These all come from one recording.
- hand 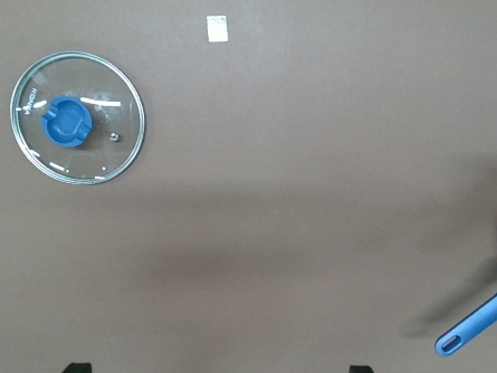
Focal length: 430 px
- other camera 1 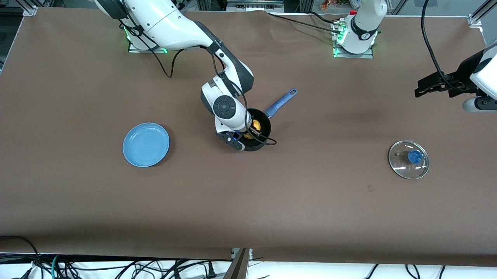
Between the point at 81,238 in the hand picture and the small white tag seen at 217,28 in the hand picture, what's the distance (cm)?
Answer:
~34.0 centimeters
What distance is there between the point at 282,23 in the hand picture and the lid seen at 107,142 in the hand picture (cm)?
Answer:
~27.6 centimeters
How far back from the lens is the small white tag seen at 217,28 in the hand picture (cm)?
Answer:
~56.0 centimeters
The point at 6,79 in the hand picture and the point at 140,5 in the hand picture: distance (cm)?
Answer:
~19.7 centimeters
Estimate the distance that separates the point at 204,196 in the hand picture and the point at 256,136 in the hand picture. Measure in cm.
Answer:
~11.0 centimeters
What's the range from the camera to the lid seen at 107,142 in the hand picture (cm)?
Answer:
~58.0 centimeters
